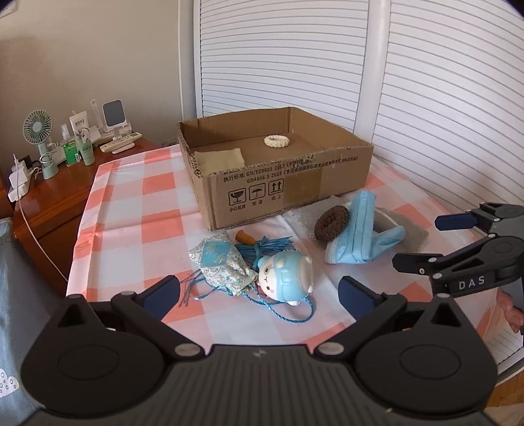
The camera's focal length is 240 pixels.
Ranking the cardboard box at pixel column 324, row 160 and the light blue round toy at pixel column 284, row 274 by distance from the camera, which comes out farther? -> The cardboard box
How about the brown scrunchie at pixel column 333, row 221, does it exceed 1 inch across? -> Yes
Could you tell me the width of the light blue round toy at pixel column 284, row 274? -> 1.9 inches
